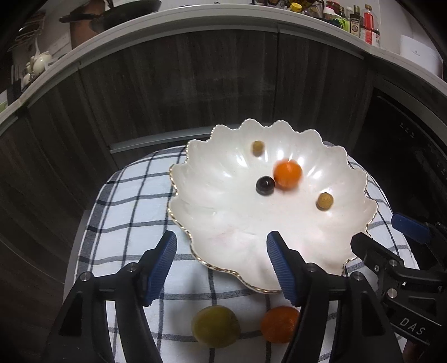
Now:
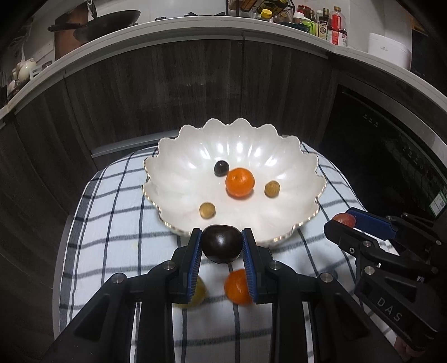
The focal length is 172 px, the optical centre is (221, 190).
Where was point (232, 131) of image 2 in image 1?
[272, 135]
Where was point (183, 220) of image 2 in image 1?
[217, 245]
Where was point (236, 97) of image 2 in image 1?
[270, 95]
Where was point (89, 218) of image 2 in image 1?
[104, 229]
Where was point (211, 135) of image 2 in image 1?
[248, 138]
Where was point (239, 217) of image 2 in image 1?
hidden
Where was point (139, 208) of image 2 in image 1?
[162, 223]
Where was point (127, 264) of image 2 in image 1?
hidden
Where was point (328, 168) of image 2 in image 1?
[369, 183]
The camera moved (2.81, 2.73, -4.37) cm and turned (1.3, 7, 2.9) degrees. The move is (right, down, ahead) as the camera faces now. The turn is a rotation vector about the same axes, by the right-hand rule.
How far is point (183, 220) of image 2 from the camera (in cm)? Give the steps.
In image 1: (217, 245)
Lens distortion: small
With the camera's turn undone = (217, 245) rotated by (-1.3, -7, -2.9) degrees = (199, 251)
Disparity in y = 251 - 220 = 31 px
Pixels from centre = 251 - 190 = 61 px
Depth = (focal length * move down - pixels from centre * move ahead) / disparity = (172 * 2.73 - 61 * (-4.37)) / 31 = (469.56 - (-266.57)) / 31 = 736.13 / 31 = 23.7 cm
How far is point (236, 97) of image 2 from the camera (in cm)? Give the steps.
In image 1: (270, 95)
Lens distortion: too large to triangulate
Estimated depth ≈ 51.9 cm
